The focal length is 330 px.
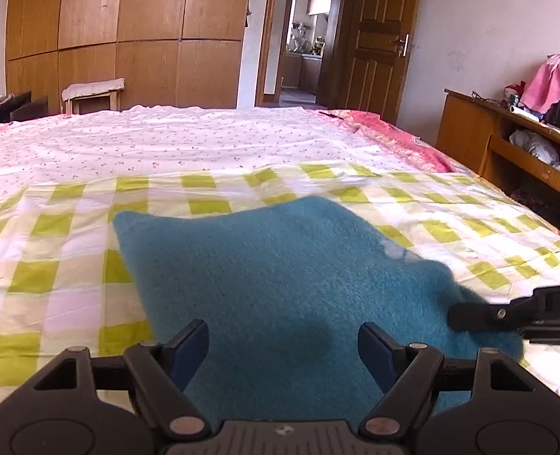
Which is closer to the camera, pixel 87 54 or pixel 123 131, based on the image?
pixel 123 131

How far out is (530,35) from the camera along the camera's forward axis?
1220 mm

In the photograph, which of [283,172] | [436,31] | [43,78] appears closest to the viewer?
[283,172]

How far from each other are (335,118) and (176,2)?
1.430m

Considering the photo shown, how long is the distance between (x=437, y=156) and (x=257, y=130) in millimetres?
545

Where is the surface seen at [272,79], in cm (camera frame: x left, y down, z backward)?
(9.6, -181.8, -381.3)

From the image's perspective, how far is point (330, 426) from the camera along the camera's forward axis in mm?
57

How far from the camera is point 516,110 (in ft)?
3.652

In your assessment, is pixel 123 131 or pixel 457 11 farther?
pixel 457 11

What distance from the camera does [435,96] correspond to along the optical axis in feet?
6.570

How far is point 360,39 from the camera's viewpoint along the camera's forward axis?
2532mm

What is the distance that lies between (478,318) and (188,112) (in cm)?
111.4

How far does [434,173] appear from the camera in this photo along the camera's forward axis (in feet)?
2.567

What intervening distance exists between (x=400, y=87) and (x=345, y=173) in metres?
2.026

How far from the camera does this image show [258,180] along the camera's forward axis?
56.4cm

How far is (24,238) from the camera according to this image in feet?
1.079

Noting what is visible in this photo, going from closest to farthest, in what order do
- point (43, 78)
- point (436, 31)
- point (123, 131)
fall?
point (123, 131) → point (43, 78) → point (436, 31)

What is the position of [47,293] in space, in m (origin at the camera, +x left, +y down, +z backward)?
(0.230, 0.060, -0.265)

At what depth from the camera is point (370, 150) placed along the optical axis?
0.855 m

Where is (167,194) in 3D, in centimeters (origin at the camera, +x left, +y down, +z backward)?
(16.9, -5.1, -47.9)

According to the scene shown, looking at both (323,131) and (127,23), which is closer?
(323,131)

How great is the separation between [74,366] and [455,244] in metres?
0.497

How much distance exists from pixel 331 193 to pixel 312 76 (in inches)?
207.40
